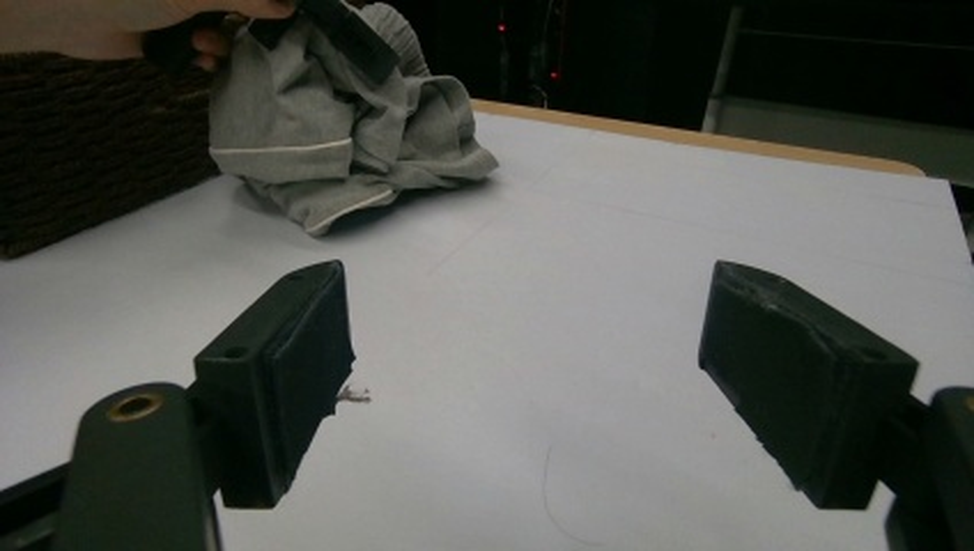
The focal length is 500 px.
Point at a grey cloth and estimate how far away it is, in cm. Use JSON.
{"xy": [334, 141], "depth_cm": 32.9}
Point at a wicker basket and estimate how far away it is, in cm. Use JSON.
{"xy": [102, 120], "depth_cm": 34.7}
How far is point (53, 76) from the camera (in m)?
0.320
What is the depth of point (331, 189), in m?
0.340
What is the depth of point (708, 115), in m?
1.562
